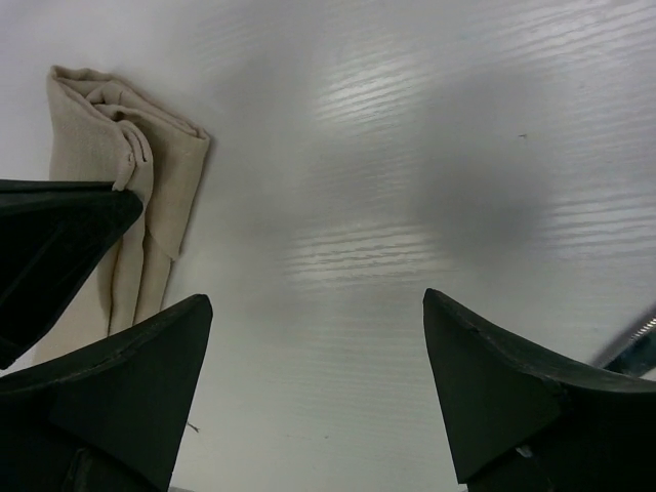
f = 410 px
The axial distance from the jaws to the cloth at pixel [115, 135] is 3 inches.
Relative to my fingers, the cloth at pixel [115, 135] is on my left.
